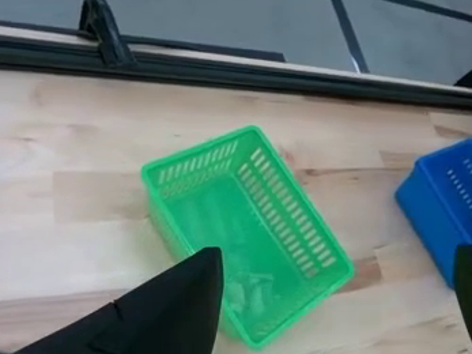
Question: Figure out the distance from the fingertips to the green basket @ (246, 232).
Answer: around 28.8cm

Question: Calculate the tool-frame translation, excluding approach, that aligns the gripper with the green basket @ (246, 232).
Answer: 5.7cm to the left and 11.4cm down

